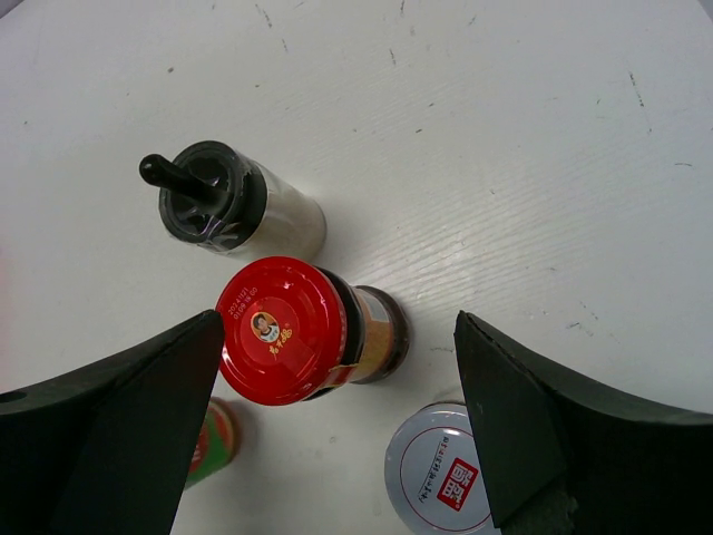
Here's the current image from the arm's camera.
pixel (35,84) z distance from camera: 49.8 centimetres
pixel (363,448) z distance from camera: 30.4 centimetres
pixel (2,186) z distance from camera: 49.1 centimetres
